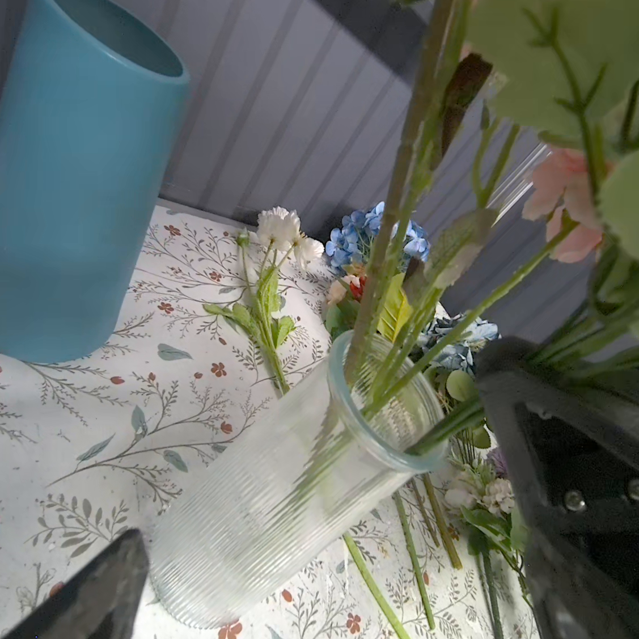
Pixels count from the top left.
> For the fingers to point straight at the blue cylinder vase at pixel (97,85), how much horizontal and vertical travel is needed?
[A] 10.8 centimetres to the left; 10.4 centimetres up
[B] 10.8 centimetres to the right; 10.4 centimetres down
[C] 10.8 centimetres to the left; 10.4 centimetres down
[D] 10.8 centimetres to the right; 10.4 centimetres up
A
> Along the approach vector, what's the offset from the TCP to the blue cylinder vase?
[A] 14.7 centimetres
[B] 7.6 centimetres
A
